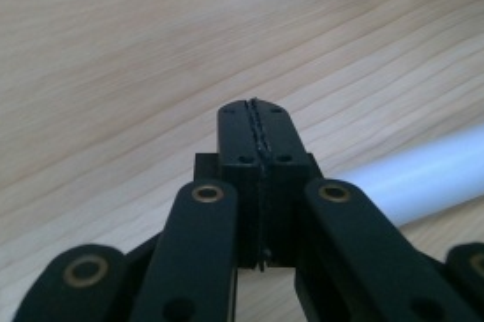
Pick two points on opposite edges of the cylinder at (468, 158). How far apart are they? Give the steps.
True span ≈ 2.5 cm
Opposite edges: (459, 132), (481, 195)
Span in pixels = √((481 − 459)² + (195 − 132)²) = 67 px
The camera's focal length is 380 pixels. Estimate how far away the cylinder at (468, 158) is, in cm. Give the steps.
Depth = focal length × true span / span in pixels = 380 × 2.5 / 67 = 14.2 cm
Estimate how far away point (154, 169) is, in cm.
16.0
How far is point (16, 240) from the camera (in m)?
0.146
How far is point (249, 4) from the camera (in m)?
0.203
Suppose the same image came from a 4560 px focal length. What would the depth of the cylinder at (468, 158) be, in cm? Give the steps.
Depth = focal length × true span / span in pixels = 4560 × 2.5 / 67 = 170.1 cm
